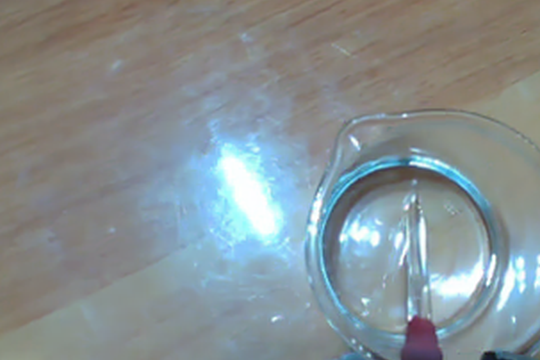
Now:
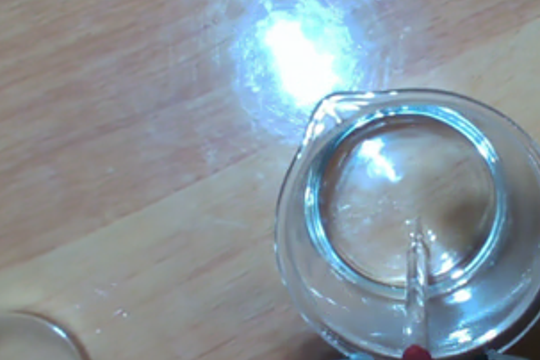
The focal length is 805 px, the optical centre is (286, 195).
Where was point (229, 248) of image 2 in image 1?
[231, 305]
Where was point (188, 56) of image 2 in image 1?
[190, 119]
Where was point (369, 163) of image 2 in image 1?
[371, 217]
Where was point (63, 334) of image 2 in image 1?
out of view
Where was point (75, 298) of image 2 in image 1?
out of view
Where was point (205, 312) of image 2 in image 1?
out of view
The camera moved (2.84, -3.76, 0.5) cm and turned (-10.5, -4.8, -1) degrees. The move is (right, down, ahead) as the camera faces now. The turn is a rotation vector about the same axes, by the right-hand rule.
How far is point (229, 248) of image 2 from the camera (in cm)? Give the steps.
Match in image 1: (231, 305)
Lens distortion: small
Without the rotation = (231, 305) rotated by (10.5, 4.8, 1) degrees = (298, 156)
Parallax in y = 156 - 248 = -92 px
Pixels from centre = 156 - 195 = -39 px
Depth = (focal length · move down - pixels from centre · move ahead) / parallax = (805 · (-3.76) - (-39) · 0.5) / (-92) = (-3026.8 - (-19.5)) / (-92) = -3007.3 / (-92) = 32.7 cm
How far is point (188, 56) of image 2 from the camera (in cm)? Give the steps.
Match in image 1: (190, 119)
Lens distortion: small
Without the rotation = (190, 119) rotated by (10.5, 4.8, 1) degrees = (259, -34)
Parallax in y = -34 - 56 = -90 px
Pixels from centre = -34 - 195 = -229 px
Depth = (focal length · move down - pixels from centre · move ahead) / parallax = (805 · (-3.76) - (-229) · 0.5) / (-90) = (-3026.8 - (-114.5)) / (-90) = -2912.3 / (-90) = 32.4 cm
